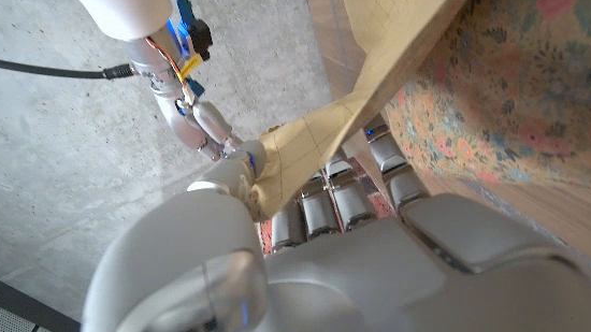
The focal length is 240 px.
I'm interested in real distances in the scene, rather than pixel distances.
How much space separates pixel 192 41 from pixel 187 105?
7.5 cm

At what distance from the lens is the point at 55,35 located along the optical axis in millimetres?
662

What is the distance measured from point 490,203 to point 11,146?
1277mm

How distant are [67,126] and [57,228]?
438mm

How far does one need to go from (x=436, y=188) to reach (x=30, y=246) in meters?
1.46

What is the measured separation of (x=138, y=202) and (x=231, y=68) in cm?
62.5

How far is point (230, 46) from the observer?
29.99 inches

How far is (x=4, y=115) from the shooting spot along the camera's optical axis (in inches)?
28.55

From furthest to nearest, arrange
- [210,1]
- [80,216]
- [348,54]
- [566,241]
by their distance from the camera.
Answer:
[80,216], [210,1], [348,54], [566,241]

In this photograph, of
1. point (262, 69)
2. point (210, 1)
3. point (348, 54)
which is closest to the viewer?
point (348, 54)

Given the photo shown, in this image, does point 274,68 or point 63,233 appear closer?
point 274,68

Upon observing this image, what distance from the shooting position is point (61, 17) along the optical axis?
0.65m

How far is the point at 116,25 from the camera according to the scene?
0.26 metres

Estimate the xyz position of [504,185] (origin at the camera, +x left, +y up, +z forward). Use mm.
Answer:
(-242, -21, 283)

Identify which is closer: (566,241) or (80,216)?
(566,241)

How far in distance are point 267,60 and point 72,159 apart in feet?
2.46

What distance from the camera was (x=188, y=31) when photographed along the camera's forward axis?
1.000 ft

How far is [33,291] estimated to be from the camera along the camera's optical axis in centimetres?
105.0

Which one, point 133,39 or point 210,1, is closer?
point 133,39

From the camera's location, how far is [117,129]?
2.647 ft

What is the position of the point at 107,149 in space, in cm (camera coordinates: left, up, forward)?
(66.1, 5.1, 83.1)

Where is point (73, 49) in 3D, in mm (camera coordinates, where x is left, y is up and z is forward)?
(633, 303, 683)

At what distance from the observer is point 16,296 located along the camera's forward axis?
98.3 cm
